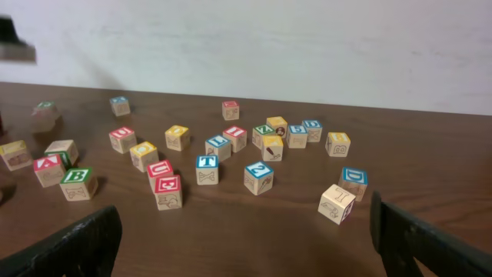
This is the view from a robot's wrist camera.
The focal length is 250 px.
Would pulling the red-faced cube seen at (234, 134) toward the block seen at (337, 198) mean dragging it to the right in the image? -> yes
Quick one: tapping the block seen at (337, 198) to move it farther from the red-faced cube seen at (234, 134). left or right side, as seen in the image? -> left
